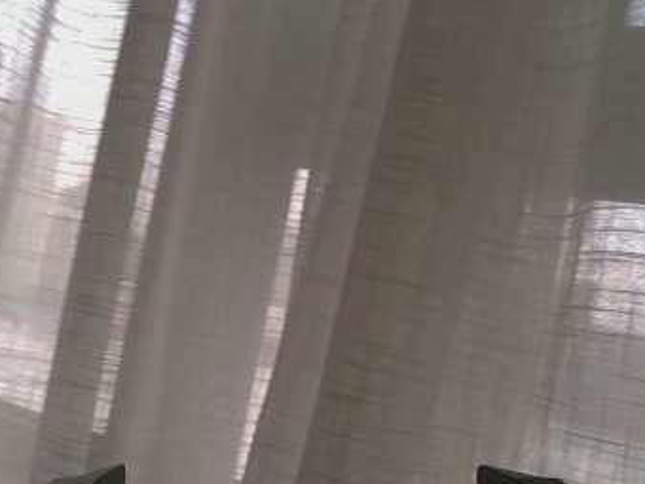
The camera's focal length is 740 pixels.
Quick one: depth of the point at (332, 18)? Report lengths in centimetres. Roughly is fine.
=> 55 cm
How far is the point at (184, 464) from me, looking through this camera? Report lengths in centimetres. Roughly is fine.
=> 52 cm
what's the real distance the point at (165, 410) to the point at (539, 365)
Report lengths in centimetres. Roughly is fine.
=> 26 cm
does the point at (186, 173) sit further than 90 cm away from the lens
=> No
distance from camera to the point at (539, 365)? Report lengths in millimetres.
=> 403 mm
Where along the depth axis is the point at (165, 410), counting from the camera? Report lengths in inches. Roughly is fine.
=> 20 in
